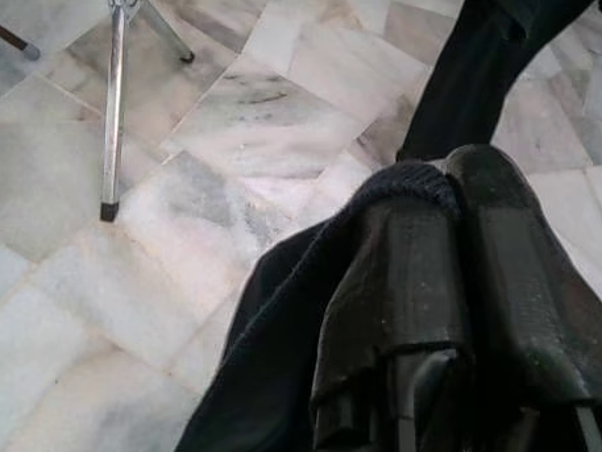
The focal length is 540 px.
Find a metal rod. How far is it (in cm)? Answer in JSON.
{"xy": [117, 16], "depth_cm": 80.1}
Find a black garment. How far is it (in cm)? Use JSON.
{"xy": [486, 45], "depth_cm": 77.2}
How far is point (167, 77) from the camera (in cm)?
111.4
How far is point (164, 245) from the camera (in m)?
0.887
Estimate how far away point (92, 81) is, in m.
1.058
